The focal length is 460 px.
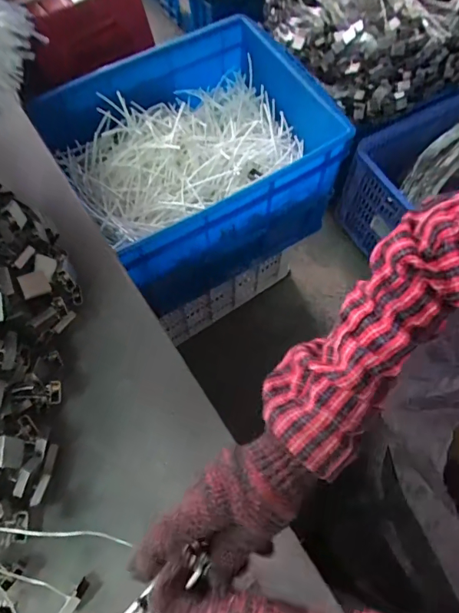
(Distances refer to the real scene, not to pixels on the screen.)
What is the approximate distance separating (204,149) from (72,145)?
0.30 meters

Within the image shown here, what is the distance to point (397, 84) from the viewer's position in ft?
4.45

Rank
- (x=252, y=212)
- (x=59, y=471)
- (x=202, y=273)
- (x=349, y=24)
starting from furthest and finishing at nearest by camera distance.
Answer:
(x=349, y=24), (x=202, y=273), (x=252, y=212), (x=59, y=471)

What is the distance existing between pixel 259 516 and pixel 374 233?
1199 millimetres

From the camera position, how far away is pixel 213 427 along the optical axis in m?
0.53

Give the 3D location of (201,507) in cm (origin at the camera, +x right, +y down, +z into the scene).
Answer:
(-2.1, 15.1, 34.5)

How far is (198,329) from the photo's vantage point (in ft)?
4.56

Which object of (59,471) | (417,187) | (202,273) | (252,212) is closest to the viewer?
(59,471)

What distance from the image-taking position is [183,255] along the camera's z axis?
36.80 inches

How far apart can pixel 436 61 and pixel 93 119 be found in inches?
45.58

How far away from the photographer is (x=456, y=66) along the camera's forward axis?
1.54 metres

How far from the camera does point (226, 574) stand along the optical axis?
34.4 centimetres

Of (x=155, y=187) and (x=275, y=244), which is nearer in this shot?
(x=155, y=187)

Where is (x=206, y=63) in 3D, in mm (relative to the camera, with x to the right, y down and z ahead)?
(-56, -578, 1087)

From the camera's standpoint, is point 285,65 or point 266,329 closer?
point 285,65

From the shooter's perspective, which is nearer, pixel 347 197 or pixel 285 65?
pixel 285 65

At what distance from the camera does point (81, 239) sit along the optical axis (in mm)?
633

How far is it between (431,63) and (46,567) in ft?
5.51

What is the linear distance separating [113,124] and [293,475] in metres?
0.90

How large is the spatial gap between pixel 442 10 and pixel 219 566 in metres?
1.78

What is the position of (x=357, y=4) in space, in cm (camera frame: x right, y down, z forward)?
(38.4, -90.6, 137.5)

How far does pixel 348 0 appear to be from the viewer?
4.522ft

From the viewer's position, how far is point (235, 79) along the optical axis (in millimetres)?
1125
